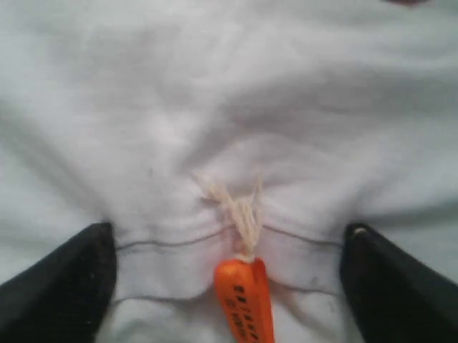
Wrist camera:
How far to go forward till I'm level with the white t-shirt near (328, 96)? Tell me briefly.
About 0.7 centimeters.
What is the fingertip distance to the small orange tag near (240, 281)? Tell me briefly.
1.9 centimeters in a straight line.
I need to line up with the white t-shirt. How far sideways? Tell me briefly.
From here, 2.9 centimeters to the right.
